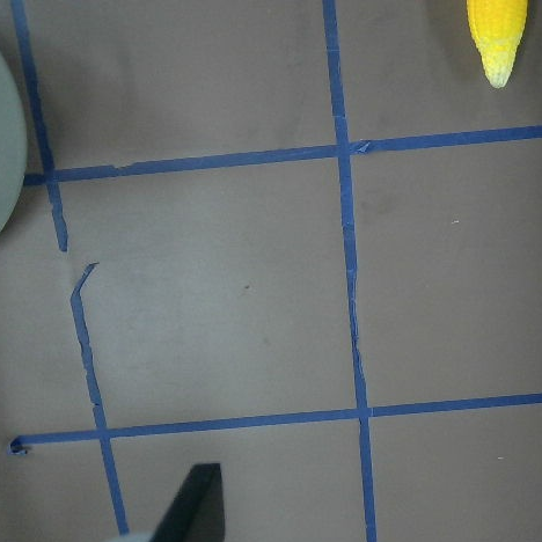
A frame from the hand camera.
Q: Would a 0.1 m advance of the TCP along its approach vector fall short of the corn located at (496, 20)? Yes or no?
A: yes
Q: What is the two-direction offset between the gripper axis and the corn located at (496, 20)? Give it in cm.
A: Go 9.5 cm to the right and 21.8 cm up.
